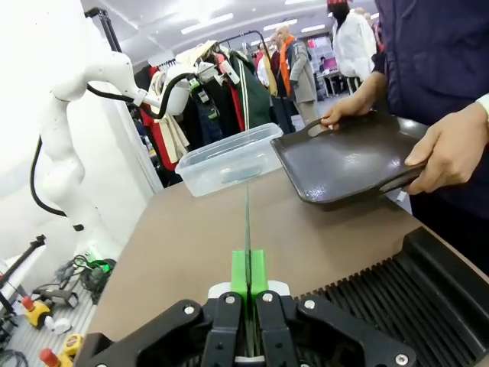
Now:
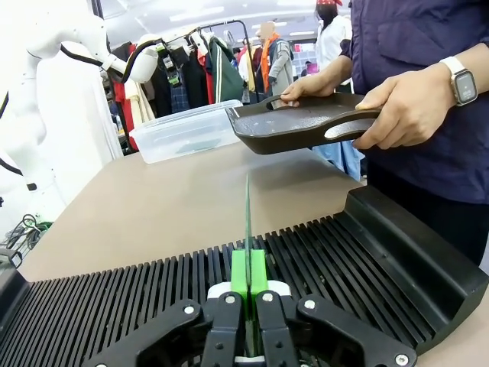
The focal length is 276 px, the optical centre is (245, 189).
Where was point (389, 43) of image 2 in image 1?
[427, 74]
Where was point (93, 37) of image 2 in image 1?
[120, 75]
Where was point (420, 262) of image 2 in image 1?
[466, 302]
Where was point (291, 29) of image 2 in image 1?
[302, 25]
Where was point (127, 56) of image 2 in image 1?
[151, 82]
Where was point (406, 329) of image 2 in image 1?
[455, 357]
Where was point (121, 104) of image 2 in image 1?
[149, 127]
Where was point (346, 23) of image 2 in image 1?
[360, 20]
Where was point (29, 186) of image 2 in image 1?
[76, 227]
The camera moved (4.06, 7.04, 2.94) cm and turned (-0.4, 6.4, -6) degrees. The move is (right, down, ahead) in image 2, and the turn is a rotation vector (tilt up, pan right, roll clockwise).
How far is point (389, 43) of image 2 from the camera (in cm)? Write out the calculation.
In image 1: (427, 74)
Lens distortion: too large to triangulate
Estimated depth ~ 34.5 cm
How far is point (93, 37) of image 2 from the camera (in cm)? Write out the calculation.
In image 1: (120, 75)
Lens distortion: too large to triangulate
Estimated depth ~ 70.2 cm
